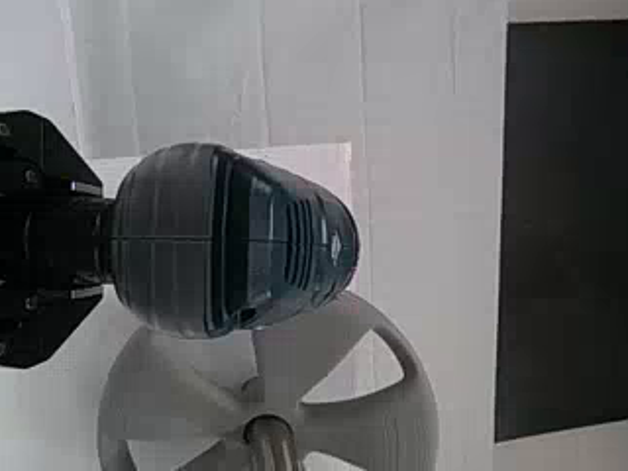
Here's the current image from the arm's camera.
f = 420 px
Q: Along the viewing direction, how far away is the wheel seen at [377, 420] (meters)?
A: Roughly 0.344 metres.
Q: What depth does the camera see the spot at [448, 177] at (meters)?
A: 1.099 metres.
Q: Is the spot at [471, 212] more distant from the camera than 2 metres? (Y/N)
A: N
